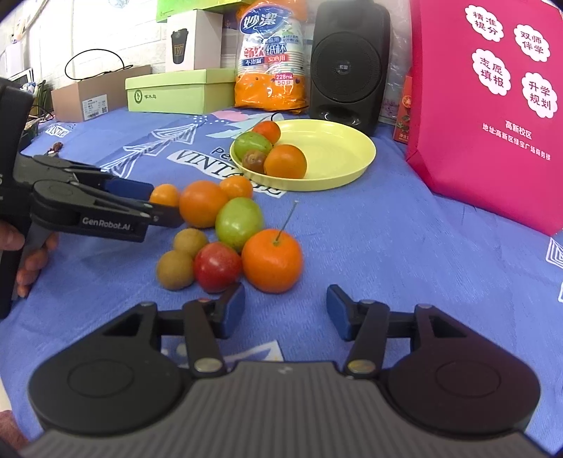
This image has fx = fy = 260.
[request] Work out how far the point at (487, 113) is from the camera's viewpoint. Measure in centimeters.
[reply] Maybe 23.1 cm.
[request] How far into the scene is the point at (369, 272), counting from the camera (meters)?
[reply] It's about 0.183 m away.
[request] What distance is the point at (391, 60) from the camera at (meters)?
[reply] 0.410 m, roughly.
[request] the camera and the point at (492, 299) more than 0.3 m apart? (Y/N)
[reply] N
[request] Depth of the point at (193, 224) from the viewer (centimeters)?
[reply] Depth: 21.2 cm.
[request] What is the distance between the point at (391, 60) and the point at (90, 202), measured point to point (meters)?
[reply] Roughly 0.536 m in a straight line.
